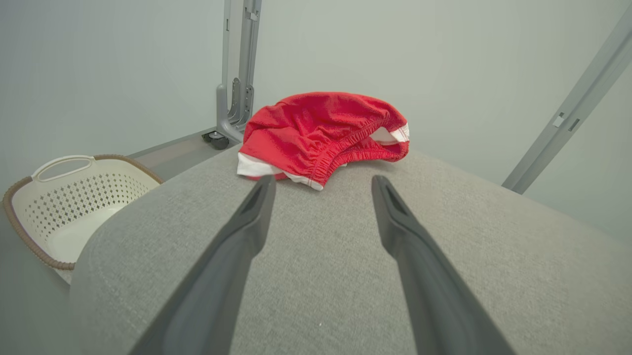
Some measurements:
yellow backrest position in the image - Not in frame.
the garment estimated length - 241 mm.
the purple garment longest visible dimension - No purple garment in this image.
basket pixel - [69, 207]
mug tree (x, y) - Not in view.
